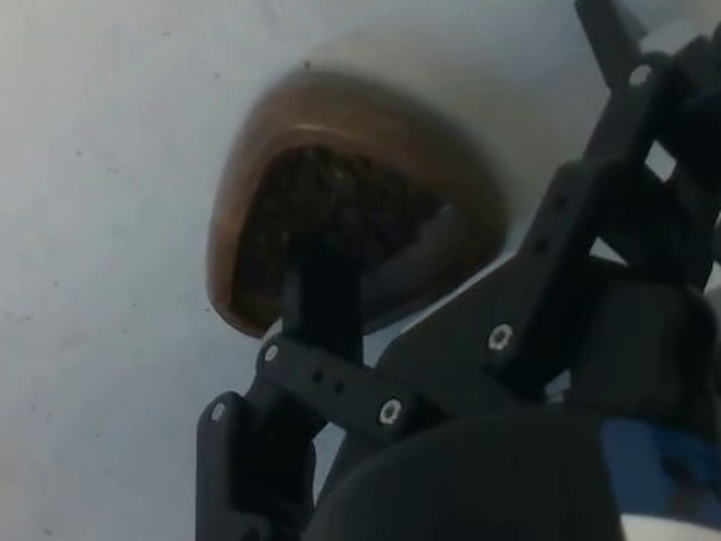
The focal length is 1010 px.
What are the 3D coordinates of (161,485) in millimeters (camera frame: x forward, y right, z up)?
(404, -80, -86)

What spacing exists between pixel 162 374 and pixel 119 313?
33 mm

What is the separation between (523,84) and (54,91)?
124mm

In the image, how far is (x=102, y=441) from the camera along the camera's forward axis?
38.5 cm

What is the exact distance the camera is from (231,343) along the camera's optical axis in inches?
13.33

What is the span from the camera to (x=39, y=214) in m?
0.30

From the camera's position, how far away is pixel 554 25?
247 mm

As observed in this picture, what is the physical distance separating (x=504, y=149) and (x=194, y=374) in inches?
5.60

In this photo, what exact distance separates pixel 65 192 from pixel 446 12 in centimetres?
12.4

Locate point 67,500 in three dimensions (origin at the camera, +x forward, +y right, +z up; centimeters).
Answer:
(41.6, -12.1, -9.5)

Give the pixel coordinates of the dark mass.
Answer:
(344, 197)

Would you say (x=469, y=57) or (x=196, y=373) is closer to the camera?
(x=469, y=57)

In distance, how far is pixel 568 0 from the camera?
24.2 cm

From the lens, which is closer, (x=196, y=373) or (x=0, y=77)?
(x=0, y=77)

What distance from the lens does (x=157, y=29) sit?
0.25m

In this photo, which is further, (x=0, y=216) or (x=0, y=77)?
(x=0, y=216)

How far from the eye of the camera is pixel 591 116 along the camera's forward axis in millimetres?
265

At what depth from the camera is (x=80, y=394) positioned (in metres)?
0.36
